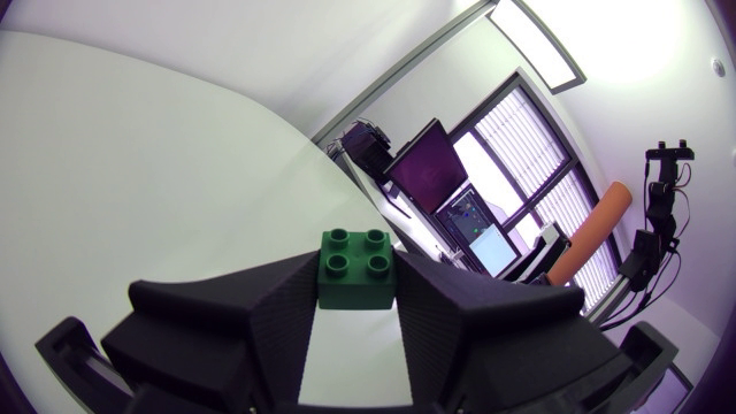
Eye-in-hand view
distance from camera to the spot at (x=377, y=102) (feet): 8
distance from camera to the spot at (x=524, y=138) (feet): 8
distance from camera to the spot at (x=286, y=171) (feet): 2
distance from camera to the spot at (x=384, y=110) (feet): 8
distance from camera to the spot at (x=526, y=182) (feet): 8
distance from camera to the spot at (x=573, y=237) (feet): 6
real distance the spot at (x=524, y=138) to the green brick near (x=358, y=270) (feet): 10
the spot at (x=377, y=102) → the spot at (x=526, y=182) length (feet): 6
